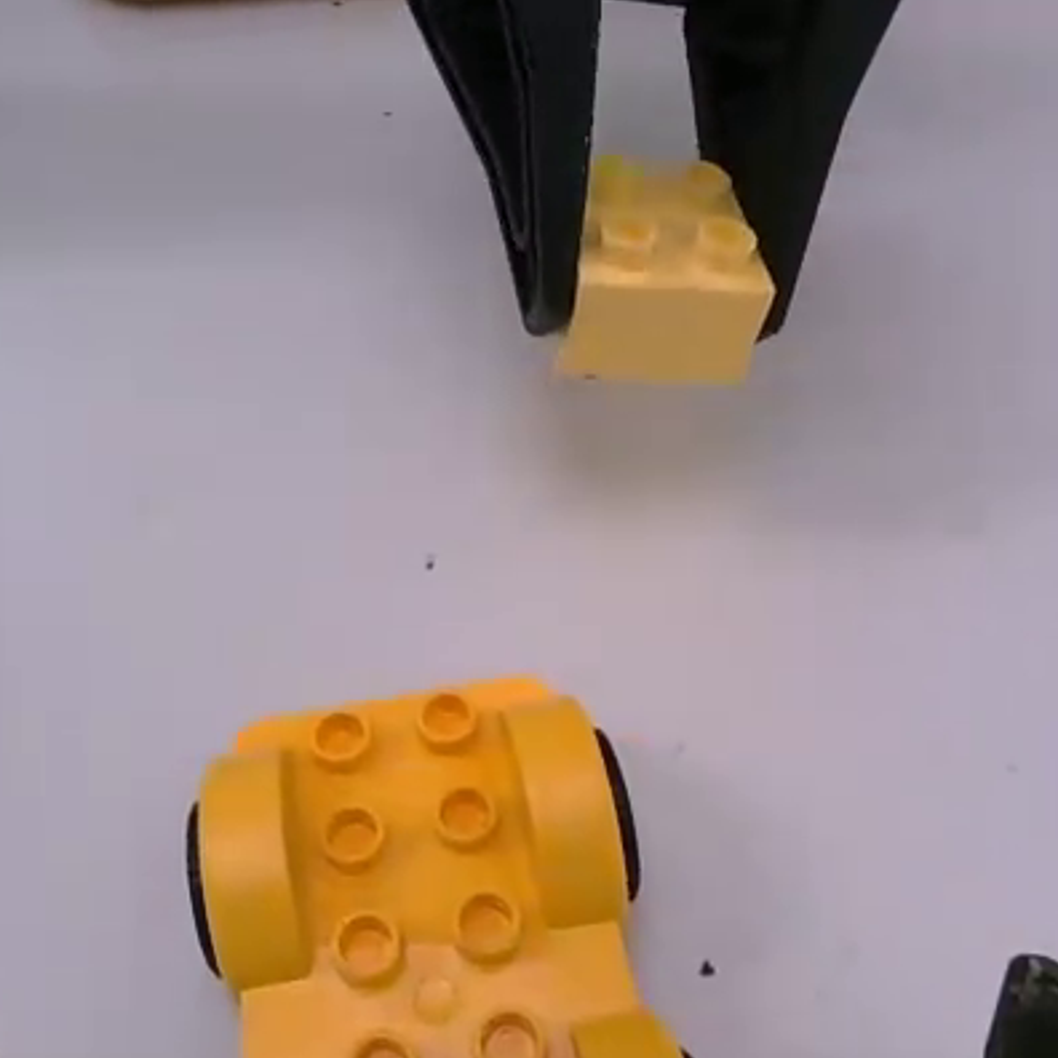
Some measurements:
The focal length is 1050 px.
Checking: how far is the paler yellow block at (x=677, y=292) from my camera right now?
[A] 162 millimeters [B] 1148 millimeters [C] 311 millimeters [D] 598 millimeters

A

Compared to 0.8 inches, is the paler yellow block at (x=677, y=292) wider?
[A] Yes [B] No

A

